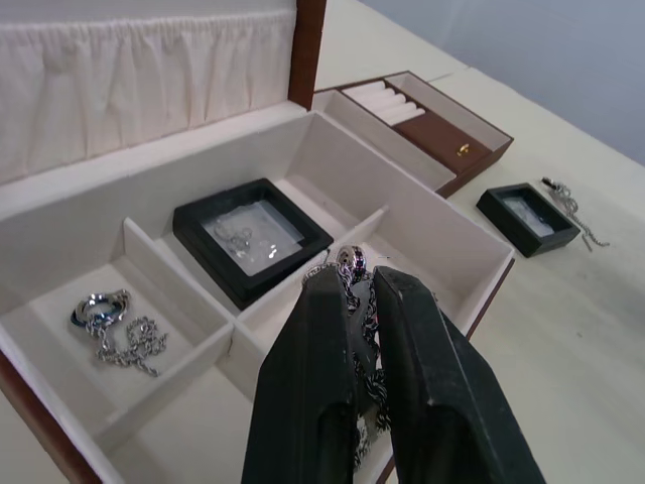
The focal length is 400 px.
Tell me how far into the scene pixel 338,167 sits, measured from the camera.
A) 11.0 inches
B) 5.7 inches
A

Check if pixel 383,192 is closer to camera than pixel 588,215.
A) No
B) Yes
B

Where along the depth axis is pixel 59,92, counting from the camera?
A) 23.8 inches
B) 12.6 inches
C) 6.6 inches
C

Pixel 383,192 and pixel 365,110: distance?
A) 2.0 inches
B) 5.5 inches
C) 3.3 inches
B

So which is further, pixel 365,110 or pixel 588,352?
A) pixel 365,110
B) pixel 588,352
A

